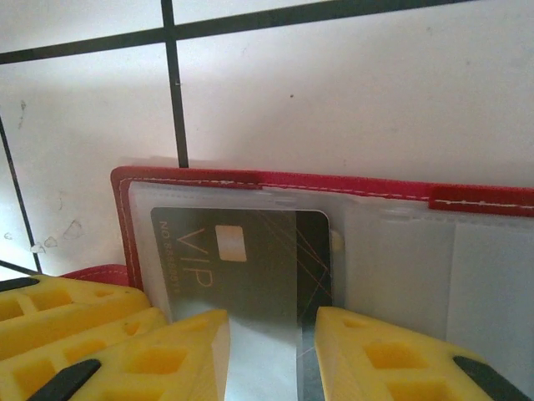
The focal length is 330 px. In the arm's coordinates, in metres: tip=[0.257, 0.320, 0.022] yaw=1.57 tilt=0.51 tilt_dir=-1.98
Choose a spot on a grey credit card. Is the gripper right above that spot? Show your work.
Grey credit card: at (256, 265)
Where the gripper would land: (278, 320)
Offset right in the picture ≈ -0.006 m
Offset up in the picture ≈ 0.017 m
Picture right, in the arm's axes = (cos(yaw), sin(yaw)) = (cos(1.57), sin(1.57)) = (0.001, 1.000)
Picture up, in the arm's axes = (-sin(yaw), cos(yaw)) = (-1.000, 0.001)
Move = offset right × picture right + offset up × picture up = -0.006 × (0.001, 1.000) + 0.017 × (-1.000, 0.001) = (-0.017, -0.006) m
New position = tip + move = (0.257, 0.320) + (-0.017, -0.006) = (0.240, 0.314) m
Distance to move = √((-0.017)² + (-0.006)²) = 0.018 m
Lined up (within 0.02 m)? 0.018 < 0.02, so yes
